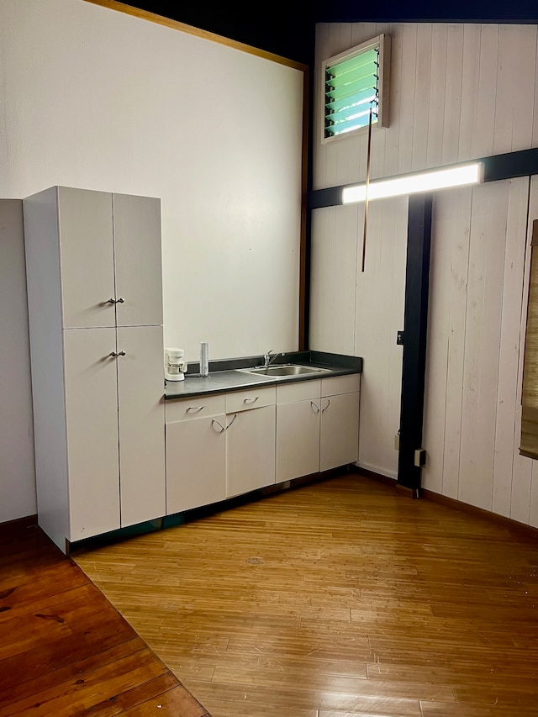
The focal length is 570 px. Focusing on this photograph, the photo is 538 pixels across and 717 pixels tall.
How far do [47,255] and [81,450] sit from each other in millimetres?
1066

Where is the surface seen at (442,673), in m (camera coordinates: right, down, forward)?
(0.68, 1.24, 2.26)

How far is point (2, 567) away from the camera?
3.07 metres

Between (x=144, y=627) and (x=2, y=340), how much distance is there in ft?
6.08

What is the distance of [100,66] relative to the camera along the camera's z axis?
354 centimetres

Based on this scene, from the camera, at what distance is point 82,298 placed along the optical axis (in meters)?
3.03

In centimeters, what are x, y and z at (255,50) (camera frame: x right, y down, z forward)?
(-10, -229, 425)

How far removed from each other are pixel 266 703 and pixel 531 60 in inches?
139

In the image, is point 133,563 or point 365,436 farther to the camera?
point 365,436

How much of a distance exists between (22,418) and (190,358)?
120cm

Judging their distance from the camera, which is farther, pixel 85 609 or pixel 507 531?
pixel 507 531

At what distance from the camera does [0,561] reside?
313 cm

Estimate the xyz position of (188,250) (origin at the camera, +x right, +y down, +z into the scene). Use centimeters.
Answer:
(-57, -77, 407)

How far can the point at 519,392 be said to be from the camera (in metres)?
3.47

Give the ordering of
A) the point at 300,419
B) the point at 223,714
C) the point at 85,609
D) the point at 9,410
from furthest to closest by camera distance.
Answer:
the point at 300,419 > the point at 9,410 > the point at 85,609 > the point at 223,714

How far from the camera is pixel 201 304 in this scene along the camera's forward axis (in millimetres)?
4180

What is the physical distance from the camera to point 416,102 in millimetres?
3916

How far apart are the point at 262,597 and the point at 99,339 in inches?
62.5

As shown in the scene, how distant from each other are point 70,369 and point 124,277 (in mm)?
585

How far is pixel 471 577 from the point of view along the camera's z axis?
3002mm

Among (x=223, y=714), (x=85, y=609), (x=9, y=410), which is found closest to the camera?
(x=223, y=714)

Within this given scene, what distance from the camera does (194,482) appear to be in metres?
3.62

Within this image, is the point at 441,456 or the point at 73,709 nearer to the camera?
the point at 73,709
